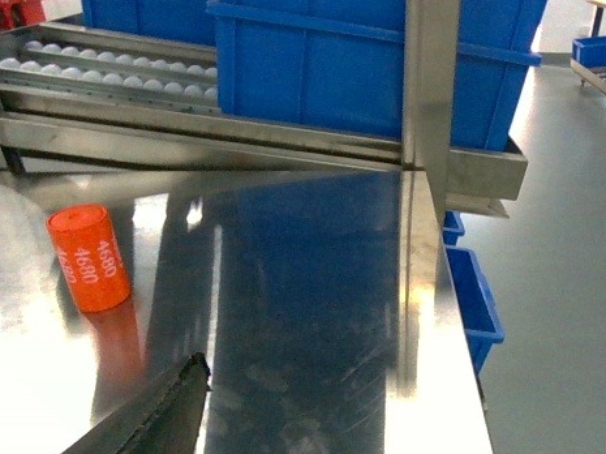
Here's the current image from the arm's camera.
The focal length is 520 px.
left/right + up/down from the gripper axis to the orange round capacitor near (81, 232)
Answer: Left: 24.6 cm; down: 12.7 cm.
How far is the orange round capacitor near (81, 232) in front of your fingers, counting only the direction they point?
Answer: 29.0 cm.
